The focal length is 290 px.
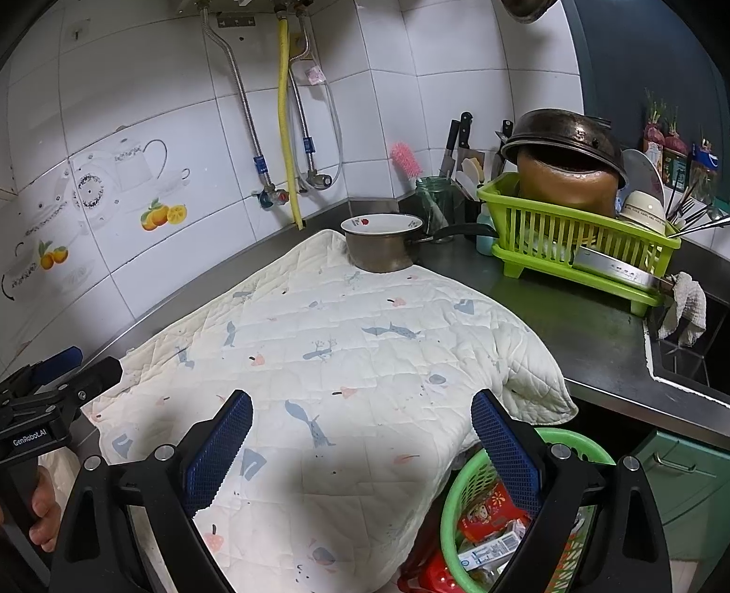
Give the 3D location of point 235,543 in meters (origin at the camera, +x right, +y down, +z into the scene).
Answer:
(-0.139, 0.264, 0.202)

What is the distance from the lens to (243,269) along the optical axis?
1.958 ft

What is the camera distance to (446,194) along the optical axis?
2.264 ft

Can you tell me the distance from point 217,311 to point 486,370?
52.2 centimetres

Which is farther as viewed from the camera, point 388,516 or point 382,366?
point 382,366

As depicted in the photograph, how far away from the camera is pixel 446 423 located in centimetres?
31.1

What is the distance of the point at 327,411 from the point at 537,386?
0.30 metres

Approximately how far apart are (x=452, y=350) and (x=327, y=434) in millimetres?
212

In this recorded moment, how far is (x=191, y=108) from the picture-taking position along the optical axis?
41.5cm

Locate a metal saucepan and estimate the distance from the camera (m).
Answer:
(382, 248), 0.599 m

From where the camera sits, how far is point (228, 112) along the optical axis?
0.48 m

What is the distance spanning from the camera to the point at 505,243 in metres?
0.53

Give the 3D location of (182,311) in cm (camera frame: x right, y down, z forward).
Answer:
(-36.9, 2.5, 50.0)

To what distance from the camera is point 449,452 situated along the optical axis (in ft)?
0.95

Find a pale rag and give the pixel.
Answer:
[685,309]

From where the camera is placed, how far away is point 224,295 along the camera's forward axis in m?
0.57

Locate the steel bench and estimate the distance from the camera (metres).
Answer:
(582, 332), 0.387 metres

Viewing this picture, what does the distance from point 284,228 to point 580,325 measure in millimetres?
675

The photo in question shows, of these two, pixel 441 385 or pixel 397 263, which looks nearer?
pixel 441 385

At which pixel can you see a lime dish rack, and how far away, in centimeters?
(572, 238), 41.8 centimeters

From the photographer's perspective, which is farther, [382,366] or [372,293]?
[372,293]

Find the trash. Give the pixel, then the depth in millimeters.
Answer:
(490, 525), 302 millimeters

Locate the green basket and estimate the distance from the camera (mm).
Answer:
(582, 445), 289 mm
